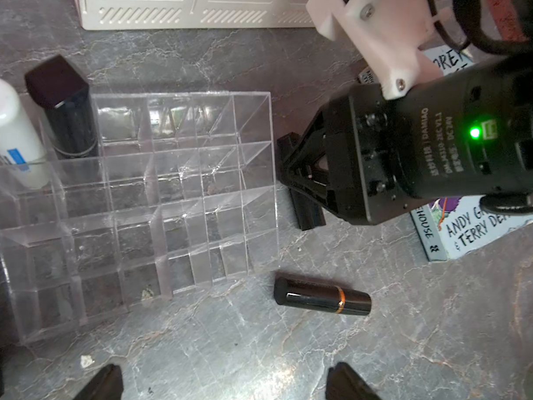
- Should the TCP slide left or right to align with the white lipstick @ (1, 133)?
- Left
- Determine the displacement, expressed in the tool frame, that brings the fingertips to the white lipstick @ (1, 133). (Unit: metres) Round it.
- 0.08 m left, then 0.06 m up, then 0.04 m forward
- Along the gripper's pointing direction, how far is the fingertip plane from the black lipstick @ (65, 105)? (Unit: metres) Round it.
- About 0.05 m
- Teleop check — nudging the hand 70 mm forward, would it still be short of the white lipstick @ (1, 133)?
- No
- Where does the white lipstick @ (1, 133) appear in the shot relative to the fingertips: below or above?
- Above
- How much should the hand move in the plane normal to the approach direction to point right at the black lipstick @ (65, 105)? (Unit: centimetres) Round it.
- 6 cm left, then 7 cm up
